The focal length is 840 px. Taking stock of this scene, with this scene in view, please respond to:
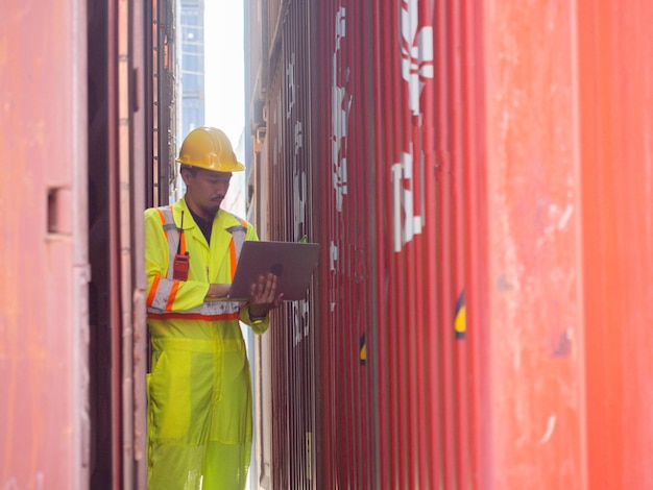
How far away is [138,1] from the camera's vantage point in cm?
256

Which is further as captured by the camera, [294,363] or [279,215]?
[279,215]

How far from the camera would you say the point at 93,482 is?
102 inches

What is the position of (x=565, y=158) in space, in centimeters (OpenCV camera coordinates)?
(76, -27, 268)

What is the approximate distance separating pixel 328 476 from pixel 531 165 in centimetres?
291

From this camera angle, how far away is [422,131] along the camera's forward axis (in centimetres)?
304

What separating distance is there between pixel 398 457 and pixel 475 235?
1.12 m

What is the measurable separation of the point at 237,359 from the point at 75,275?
2.73m

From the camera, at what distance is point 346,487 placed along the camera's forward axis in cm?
436

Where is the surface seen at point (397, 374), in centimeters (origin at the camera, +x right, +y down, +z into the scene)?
(29, 52, 336)

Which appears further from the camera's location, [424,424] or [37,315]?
[424,424]

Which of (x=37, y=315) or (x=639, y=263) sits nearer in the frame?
(x=37, y=315)

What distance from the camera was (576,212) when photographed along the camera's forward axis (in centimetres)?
270

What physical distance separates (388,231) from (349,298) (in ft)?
2.75

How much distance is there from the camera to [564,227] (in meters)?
2.67

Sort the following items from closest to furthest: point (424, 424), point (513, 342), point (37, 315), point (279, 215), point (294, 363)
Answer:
point (37, 315), point (513, 342), point (424, 424), point (294, 363), point (279, 215)

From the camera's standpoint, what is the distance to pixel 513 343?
8.42ft

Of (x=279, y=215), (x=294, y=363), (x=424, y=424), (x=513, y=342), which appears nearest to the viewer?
(x=513, y=342)

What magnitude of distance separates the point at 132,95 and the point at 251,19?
31.8 ft

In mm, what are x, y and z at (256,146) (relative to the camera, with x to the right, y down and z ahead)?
(-900, -1260, 10742)

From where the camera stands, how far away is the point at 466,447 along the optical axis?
8.82 feet

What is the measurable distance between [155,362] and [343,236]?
51.1 inches

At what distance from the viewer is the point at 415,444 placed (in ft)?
10.2
